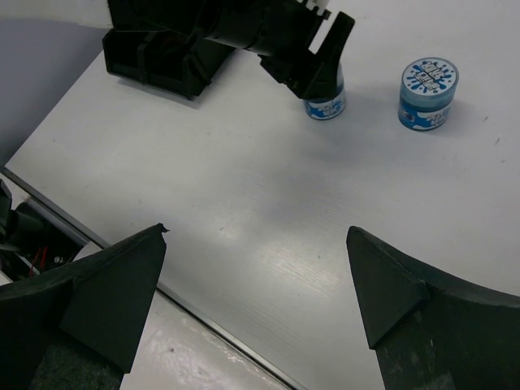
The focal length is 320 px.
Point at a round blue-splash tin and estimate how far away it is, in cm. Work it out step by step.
Pixel: (431, 79)
Edge pixels: (417, 130), (435, 58)
Apparent span = √((435 − 417)² + (130 − 58)²) = 74 px
Actual span ≈ 9.1 cm
Distance from the camera = focal length × actual span ÷ apparent span = 320 × 9.1 ÷ 74 = 39.4 cm
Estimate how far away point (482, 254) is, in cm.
34.9
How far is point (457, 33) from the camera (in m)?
0.481
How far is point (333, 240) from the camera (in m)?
0.405
